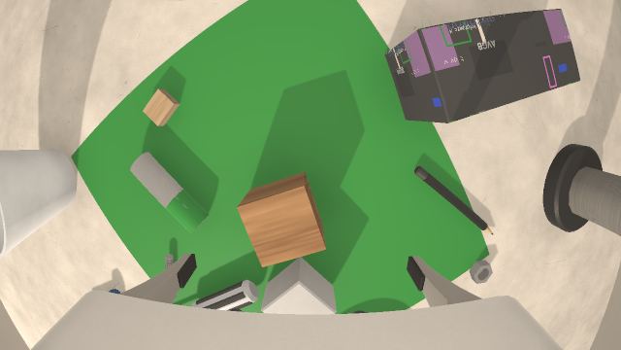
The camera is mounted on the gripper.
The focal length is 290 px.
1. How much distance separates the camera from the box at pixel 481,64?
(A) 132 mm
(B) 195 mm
(A) 132 mm
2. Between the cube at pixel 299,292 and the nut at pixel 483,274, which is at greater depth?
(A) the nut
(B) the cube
(A) the nut
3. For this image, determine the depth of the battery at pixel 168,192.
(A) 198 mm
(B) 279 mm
(A) 198 mm
